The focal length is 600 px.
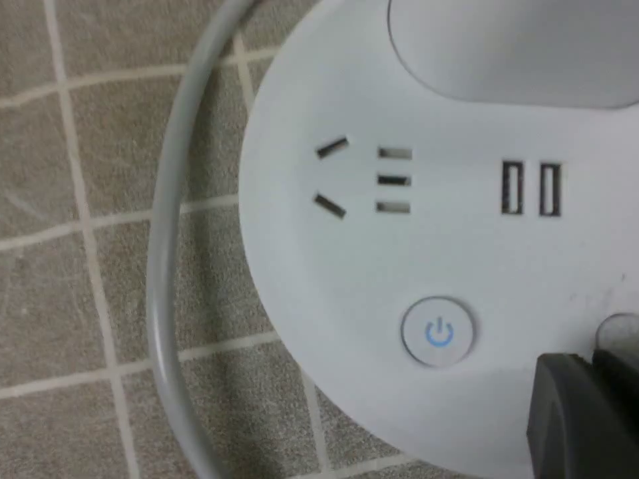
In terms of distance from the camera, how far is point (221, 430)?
0.16m

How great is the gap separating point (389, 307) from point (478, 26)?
60 millimetres

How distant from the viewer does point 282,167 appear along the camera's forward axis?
0.14 meters

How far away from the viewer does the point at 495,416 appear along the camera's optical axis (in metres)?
0.13

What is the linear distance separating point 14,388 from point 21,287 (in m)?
0.03

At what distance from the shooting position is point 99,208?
162mm

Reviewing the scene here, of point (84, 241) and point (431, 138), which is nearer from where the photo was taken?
point (431, 138)

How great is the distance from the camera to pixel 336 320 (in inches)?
5.19

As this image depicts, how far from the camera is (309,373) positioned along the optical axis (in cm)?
13.4

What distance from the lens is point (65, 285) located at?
16.1 centimetres

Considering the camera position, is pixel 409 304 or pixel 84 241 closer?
pixel 409 304

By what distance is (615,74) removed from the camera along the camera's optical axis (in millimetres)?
115

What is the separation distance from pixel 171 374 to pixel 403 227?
66 millimetres

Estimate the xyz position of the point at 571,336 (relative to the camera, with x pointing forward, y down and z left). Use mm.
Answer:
(130, 22, -56)

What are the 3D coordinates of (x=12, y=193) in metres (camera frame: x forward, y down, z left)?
(0.163, -0.012, 0.080)

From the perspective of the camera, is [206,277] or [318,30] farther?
[206,277]

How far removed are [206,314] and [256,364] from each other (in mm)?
19

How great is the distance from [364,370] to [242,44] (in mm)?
95

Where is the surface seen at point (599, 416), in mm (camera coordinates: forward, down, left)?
(91, 28, -43)

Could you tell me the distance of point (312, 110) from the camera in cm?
13.6

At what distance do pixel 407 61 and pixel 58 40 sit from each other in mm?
96
